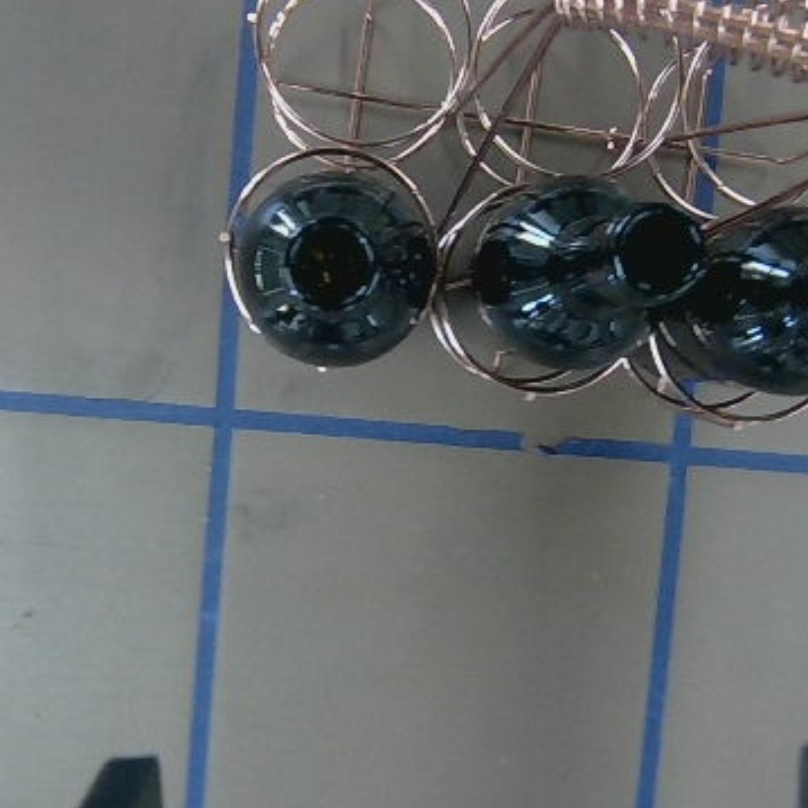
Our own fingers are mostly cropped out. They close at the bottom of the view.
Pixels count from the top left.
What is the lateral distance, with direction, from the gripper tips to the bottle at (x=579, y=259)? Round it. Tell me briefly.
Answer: Approximately 2 inches to the right.
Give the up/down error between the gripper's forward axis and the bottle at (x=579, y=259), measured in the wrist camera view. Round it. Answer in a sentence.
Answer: That's 3 inches up, gripper frame.
